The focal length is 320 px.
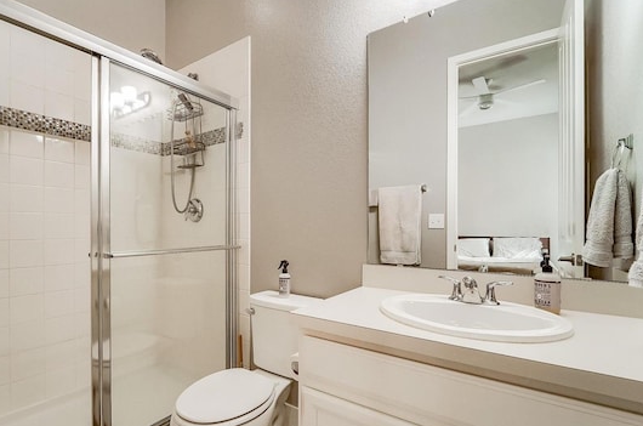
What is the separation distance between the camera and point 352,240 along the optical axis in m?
1.47

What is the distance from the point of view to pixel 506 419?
69cm

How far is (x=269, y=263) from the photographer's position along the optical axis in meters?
1.73

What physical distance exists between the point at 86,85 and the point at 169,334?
138cm

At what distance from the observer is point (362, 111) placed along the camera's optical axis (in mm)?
1467

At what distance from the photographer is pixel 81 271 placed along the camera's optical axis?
1.66 meters

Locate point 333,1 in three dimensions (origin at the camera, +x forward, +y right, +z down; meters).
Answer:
(1.56, 0.05, -1.00)

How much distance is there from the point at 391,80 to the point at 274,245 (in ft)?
3.21

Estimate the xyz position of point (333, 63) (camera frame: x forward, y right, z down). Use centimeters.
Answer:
(156, 5, -71)

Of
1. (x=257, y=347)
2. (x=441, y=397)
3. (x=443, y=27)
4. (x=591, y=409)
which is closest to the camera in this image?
(x=591, y=409)

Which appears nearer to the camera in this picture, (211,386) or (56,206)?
(211,386)

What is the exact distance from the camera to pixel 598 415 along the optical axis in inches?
24.6

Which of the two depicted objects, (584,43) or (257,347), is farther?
(257,347)

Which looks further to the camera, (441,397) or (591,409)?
(441,397)

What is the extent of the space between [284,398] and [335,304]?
64cm

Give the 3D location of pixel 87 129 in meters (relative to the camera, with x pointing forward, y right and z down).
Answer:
(1.70, -1.32, -0.47)

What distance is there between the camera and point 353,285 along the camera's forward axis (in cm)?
147

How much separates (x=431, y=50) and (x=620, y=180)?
2.53ft

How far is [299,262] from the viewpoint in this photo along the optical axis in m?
1.62

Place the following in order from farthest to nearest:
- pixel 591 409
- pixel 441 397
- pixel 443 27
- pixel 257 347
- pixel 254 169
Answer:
1. pixel 254 169
2. pixel 257 347
3. pixel 443 27
4. pixel 441 397
5. pixel 591 409

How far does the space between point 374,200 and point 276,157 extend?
62cm

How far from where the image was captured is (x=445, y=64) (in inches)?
50.7

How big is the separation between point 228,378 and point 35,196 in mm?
1328
